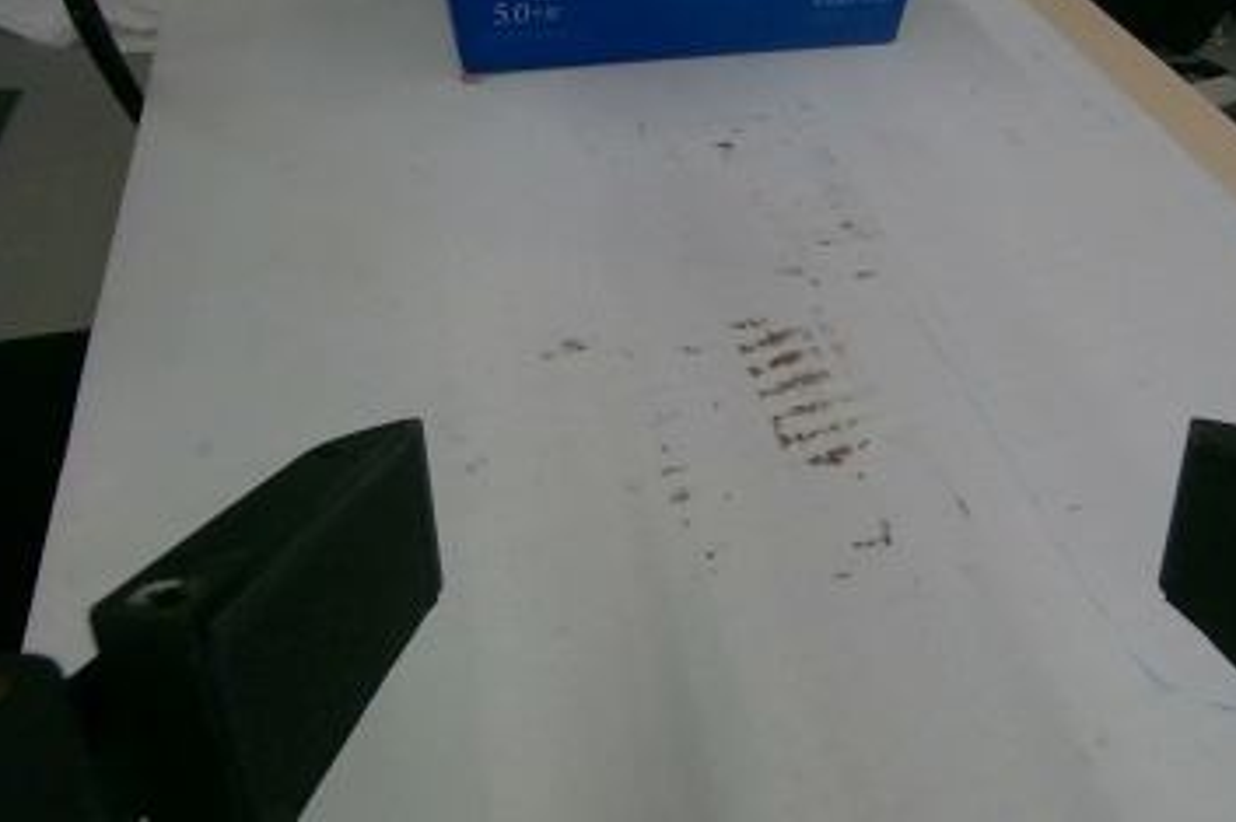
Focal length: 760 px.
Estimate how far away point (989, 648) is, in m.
0.227
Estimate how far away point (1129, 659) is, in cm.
22.9
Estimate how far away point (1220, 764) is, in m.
0.213
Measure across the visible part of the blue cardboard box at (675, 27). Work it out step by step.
Physical size ≈ 24.0 cm
Opposite edges: (456, 27), (898, 27)
Size in the image = 898 − 456 = 442 px
